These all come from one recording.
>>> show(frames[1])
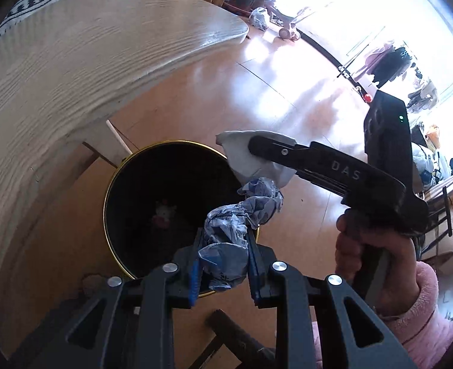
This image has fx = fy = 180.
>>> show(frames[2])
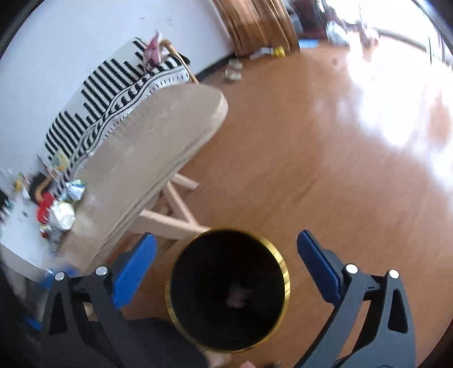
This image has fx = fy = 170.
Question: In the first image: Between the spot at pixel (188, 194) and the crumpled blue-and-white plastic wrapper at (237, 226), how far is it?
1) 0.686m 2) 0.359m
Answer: 2) 0.359m

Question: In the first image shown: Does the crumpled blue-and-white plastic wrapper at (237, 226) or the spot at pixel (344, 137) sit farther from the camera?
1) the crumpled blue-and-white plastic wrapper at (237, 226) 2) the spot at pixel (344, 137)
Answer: 2) the spot at pixel (344, 137)

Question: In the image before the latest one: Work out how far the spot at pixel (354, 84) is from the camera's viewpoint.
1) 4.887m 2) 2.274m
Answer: 2) 2.274m

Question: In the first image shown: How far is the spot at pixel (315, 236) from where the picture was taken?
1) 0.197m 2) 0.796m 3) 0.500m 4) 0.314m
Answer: 2) 0.796m

